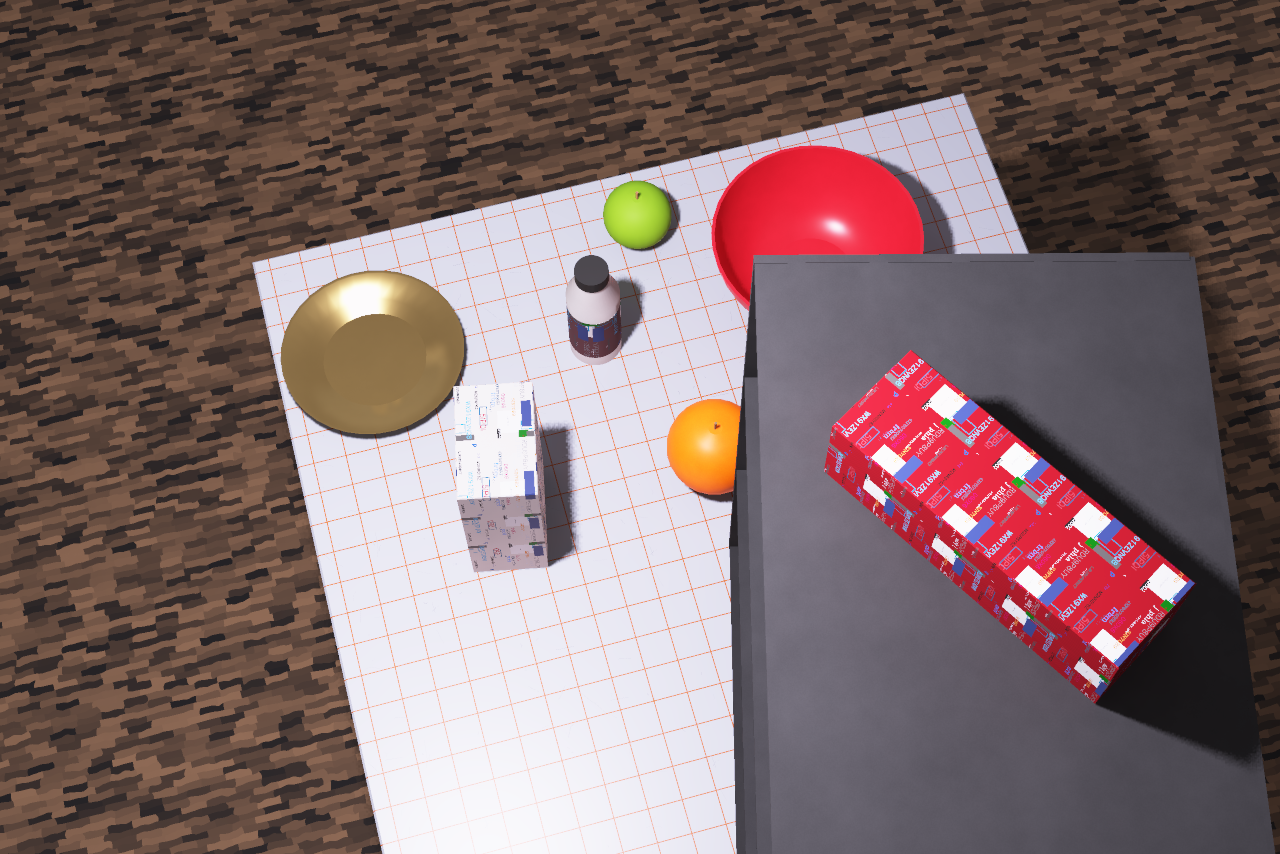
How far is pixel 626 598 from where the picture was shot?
1.74 m

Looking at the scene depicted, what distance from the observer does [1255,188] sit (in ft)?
8.64

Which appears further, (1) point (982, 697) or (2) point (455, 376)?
(2) point (455, 376)

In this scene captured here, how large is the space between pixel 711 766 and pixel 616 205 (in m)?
0.52

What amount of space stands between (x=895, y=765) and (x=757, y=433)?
339 millimetres

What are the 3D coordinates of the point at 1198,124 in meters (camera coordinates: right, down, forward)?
(0.745, -0.403, 2.677)

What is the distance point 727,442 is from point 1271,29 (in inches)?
55.31

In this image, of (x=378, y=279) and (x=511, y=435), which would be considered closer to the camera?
(x=511, y=435)

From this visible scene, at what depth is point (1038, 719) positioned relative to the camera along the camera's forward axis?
3.834 feet

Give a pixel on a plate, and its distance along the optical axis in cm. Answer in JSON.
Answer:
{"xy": [372, 352], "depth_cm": 183.7}

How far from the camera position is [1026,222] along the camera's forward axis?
261.6 centimetres

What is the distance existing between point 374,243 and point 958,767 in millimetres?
928

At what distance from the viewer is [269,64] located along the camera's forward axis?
2.73m

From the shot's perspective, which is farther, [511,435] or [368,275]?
[368,275]

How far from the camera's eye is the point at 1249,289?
2.57 metres

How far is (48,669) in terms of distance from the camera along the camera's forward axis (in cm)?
237.2

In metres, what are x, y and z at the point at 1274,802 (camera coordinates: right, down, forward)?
(0.725, 0.429, 2.293)

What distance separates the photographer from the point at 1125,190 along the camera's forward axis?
2.63 metres
